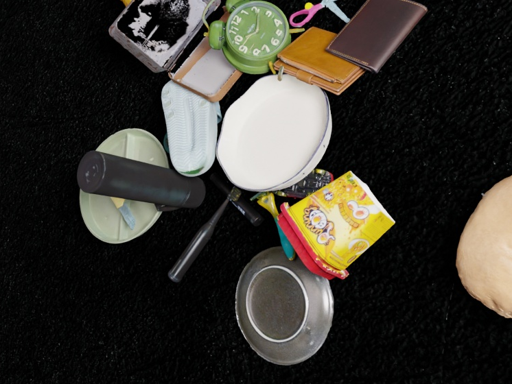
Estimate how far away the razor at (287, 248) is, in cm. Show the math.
Edge pixels: (256, 193), (296, 255)
True size parallel to the image plane ≈ 11.6 cm
Apparent size = √((296 - 256)² + (255 - 193)²) = 74 px
Focal length ≈ 630 px
Distance = focal length · true size / apparent size = 630 · 11.6 / 74 = 98.8 cm
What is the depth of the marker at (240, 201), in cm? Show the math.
Edge pixels: (211, 173), (261, 223)
True size parallel to the image plane ≈ 12.0 cm
Apparent size = √((261 - 211)² + (223 - 173)²) = 71 px
Distance = focal length · true size / apparent size = 630 · 12.0 / 71 = 106.5 cm
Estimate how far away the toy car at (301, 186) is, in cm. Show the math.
Edge pixels: (281, 196), (326, 171)
True size parallel to the image plane ≈ 8.1 cm
Apparent size = √((326 - 281)² + (196 - 171)²) = 51 px
Distance = focal length · true size / apparent size = 630 · 8.1 / 51 = 100.1 cm
